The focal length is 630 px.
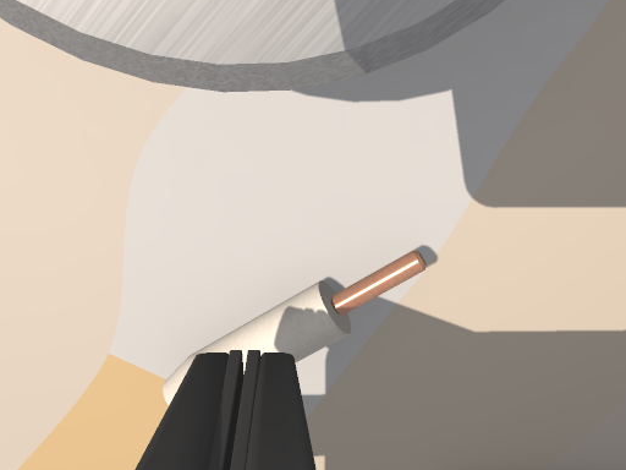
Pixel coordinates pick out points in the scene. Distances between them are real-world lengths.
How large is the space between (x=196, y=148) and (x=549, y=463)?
106mm

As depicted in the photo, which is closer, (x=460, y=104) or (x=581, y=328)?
(x=460, y=104)

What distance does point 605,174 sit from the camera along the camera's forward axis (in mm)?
108

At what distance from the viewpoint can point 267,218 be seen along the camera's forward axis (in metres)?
0.111

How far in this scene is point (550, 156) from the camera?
0.348 ft

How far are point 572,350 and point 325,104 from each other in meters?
0.072

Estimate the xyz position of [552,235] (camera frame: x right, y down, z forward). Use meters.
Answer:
(0.043, 0.000, 0.114)

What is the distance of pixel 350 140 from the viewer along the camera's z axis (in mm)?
104

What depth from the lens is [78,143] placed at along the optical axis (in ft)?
0.338

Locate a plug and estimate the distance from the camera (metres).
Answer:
[305, 318], 0.110 metres

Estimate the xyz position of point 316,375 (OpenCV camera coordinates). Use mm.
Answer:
(1, 28, 129)

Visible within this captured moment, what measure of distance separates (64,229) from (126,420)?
0.046 m

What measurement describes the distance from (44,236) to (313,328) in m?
0.050

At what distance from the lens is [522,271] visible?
0.117 m

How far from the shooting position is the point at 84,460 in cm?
13.9

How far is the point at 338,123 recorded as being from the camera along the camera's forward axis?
0.335ft
